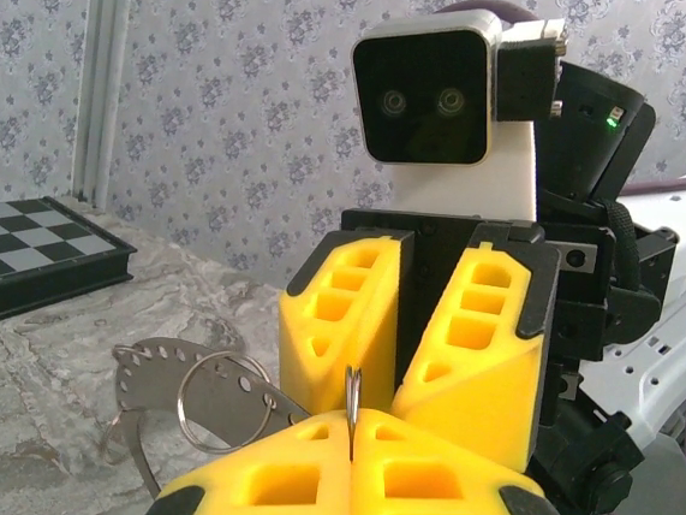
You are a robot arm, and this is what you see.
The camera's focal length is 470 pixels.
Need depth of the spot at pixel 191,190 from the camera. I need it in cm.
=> 80.0 cm
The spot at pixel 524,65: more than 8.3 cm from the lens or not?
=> yep
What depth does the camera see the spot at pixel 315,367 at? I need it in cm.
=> 10.6 cm
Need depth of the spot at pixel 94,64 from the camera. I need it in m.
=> 0.748 m
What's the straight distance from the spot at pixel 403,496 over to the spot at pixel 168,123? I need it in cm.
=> 80.5 cm
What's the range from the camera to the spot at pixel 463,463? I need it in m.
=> 0.069 m
